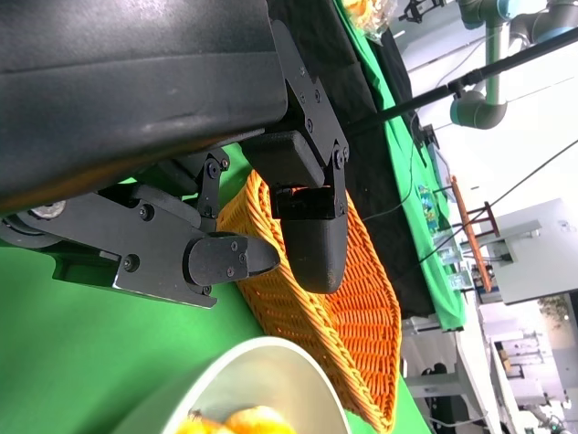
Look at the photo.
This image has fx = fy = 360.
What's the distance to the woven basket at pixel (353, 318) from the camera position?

47.2 cm, roughly.

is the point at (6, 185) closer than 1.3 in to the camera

no

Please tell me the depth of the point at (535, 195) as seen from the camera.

Roughly 194.0 cm from the viewpoint.

